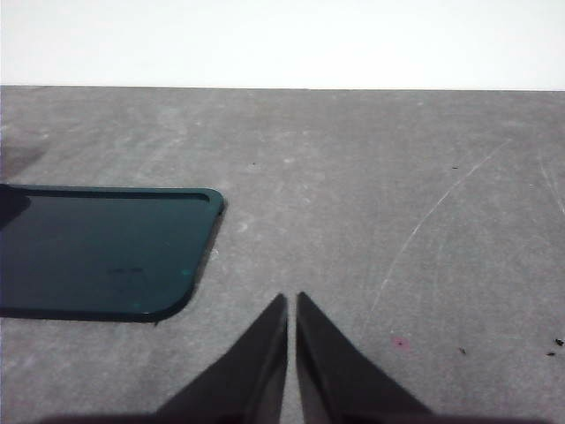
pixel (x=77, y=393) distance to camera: 9 inches
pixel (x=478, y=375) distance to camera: 9 inches
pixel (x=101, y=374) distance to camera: 9 inches
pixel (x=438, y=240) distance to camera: 13 inches
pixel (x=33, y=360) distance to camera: 9 inches
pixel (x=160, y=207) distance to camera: 15 inches
